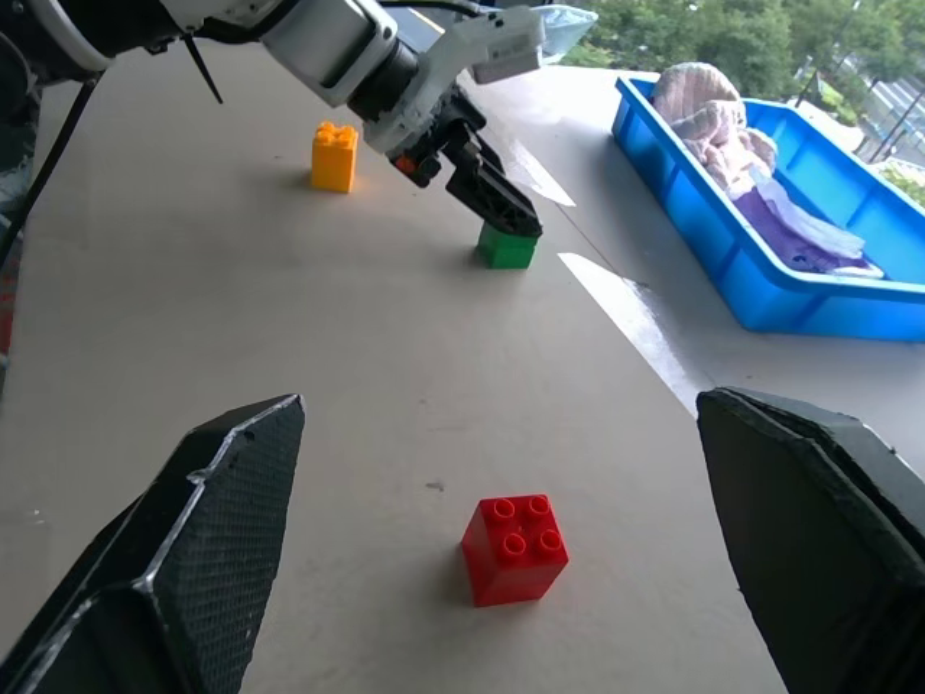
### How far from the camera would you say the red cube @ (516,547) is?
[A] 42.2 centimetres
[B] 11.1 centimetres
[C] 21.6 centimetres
C

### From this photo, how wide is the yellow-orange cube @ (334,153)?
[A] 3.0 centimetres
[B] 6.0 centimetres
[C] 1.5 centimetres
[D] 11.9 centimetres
A

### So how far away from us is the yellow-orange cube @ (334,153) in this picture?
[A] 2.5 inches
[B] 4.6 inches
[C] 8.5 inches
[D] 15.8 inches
D

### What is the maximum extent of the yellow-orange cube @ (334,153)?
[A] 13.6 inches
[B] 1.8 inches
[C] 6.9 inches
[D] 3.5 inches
B

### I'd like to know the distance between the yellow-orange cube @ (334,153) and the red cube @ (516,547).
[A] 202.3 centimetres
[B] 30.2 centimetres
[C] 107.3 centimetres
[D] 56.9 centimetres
B

